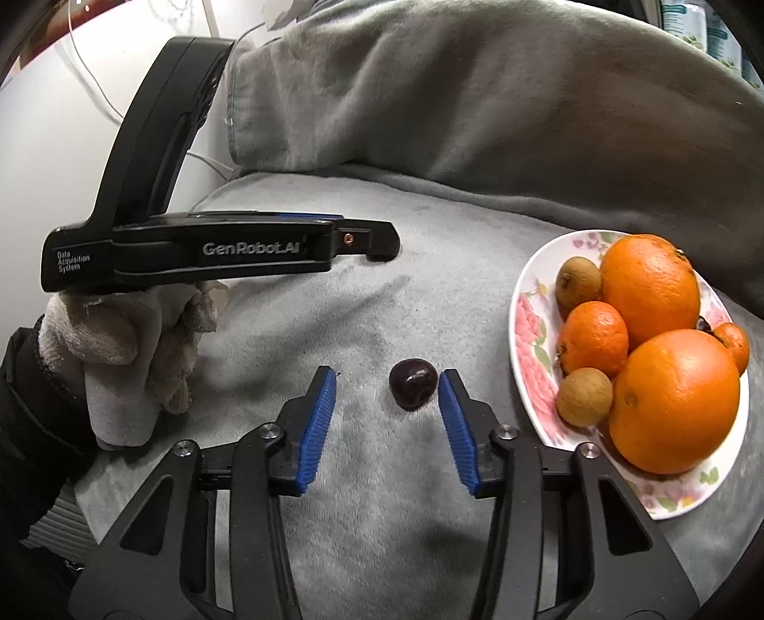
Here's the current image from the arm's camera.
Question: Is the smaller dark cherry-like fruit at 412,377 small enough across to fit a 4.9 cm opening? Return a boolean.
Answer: true

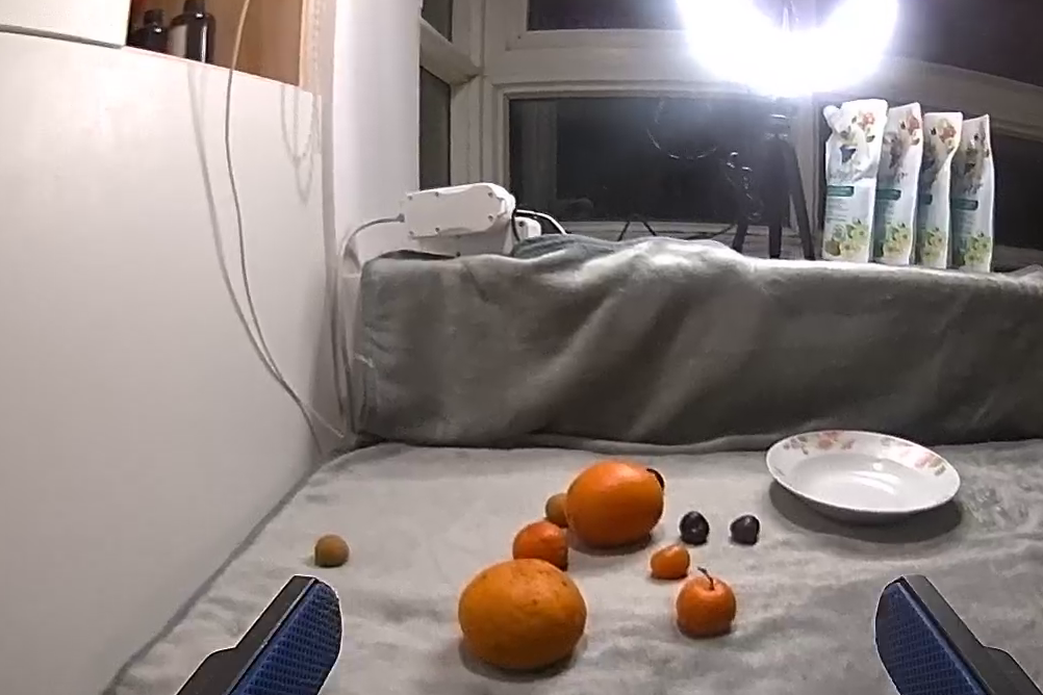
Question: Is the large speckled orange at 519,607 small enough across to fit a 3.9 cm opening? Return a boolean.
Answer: false

